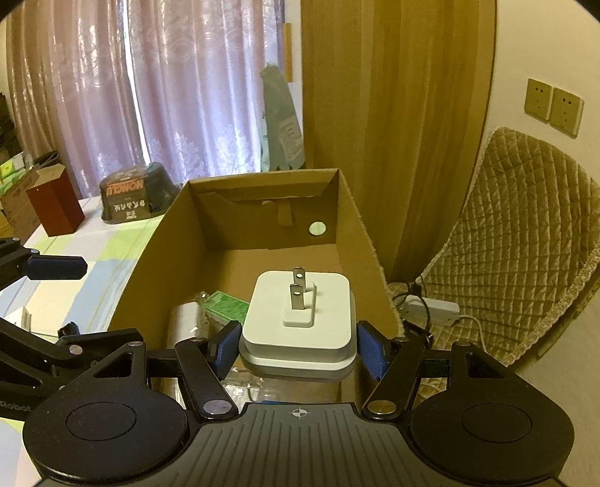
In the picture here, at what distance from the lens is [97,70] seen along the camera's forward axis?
0.945 meters

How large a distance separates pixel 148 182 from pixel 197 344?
523mm

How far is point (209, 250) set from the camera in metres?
0.434

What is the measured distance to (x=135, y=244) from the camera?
46.5cm

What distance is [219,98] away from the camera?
3.991 ft

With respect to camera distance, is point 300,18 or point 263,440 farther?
point 300,18

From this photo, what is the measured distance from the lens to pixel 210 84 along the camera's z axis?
3.815ft

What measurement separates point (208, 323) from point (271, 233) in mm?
189

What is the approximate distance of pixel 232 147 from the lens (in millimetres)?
1399

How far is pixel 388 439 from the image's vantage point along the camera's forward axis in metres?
0.047

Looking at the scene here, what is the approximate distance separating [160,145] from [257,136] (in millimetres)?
554

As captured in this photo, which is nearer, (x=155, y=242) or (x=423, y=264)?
(x=155, y=242)

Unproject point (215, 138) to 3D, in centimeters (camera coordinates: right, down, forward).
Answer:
(-45.1, -65.1, 136.5)

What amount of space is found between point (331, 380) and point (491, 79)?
0.812m

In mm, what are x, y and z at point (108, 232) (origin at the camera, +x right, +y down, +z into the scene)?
(-407, -59, 499)

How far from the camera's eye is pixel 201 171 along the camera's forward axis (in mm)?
1487

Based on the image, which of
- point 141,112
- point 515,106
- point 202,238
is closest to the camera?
point 202,238

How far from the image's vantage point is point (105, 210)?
0.510 m

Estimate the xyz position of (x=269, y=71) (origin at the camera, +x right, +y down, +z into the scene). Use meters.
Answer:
(-0.046, -0.297, 0.371)

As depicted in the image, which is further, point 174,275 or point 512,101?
point 512,101

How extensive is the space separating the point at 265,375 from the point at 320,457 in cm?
8.2

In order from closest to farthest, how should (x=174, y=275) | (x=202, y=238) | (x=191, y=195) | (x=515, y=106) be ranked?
(x=174, y=275) < (x=191, y=195) < (x=202, y=238) < (x=515, y=106)

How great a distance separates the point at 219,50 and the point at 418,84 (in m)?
1.035
